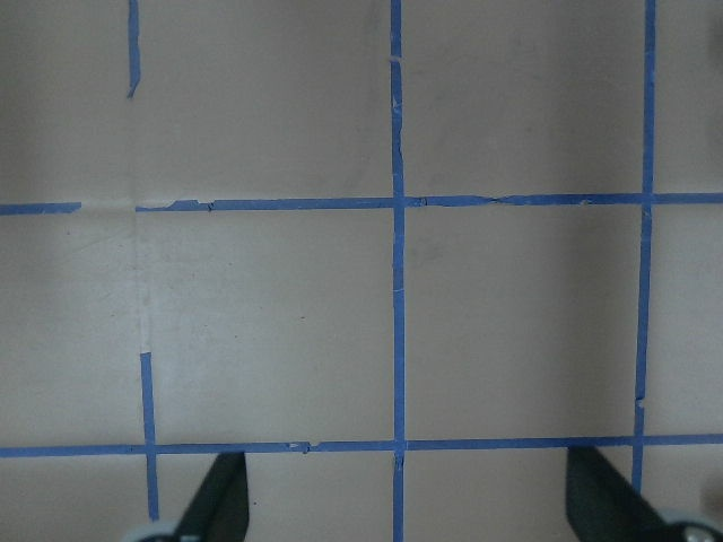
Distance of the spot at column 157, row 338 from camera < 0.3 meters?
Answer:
Nope
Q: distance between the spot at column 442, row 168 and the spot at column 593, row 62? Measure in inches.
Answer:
About 6.8 inches.
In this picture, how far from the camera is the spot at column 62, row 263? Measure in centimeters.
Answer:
Approximately 50.4 centimeters.
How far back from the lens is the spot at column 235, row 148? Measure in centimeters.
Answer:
I'd estimate 49.6 centimeters.
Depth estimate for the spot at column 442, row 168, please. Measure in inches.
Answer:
About 19.7 inches from the camera.
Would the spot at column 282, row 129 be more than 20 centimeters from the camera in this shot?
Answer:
Yep
